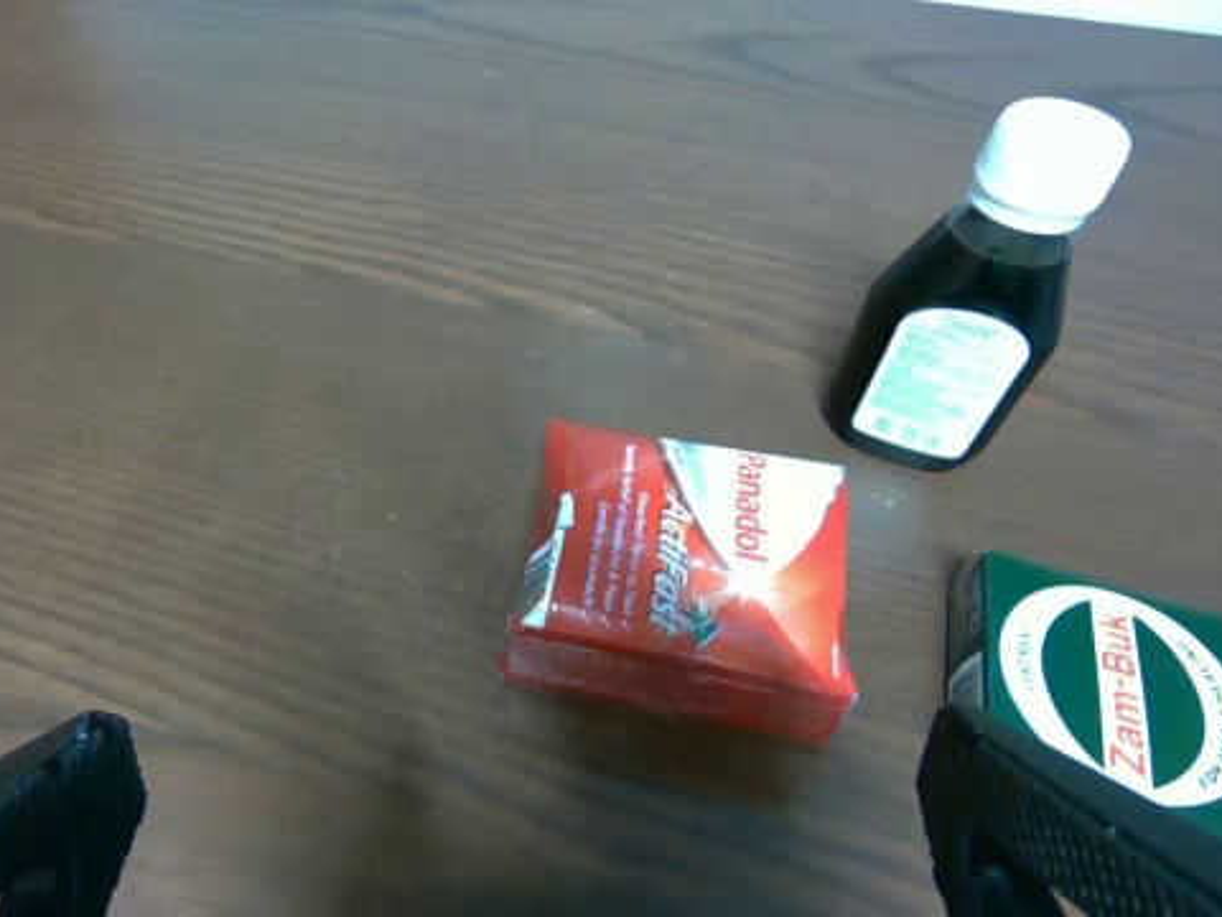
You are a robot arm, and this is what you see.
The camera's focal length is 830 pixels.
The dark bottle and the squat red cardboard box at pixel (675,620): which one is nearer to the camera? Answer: squat red cardboard box
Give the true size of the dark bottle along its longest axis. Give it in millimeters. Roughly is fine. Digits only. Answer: 112
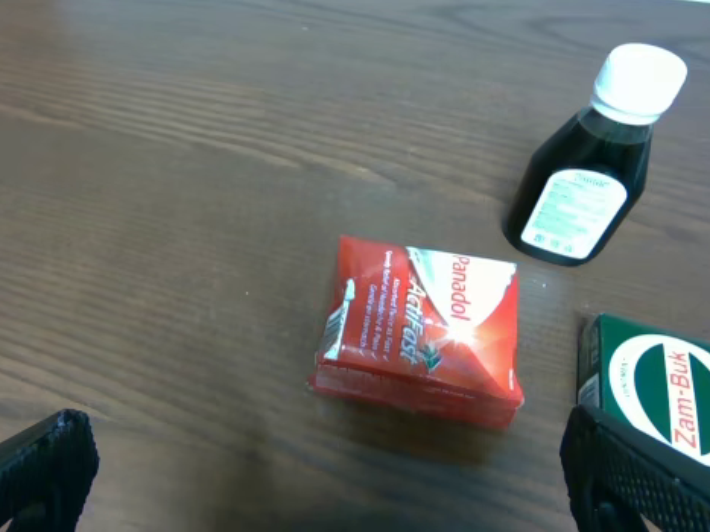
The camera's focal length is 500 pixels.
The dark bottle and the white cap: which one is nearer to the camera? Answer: white cap
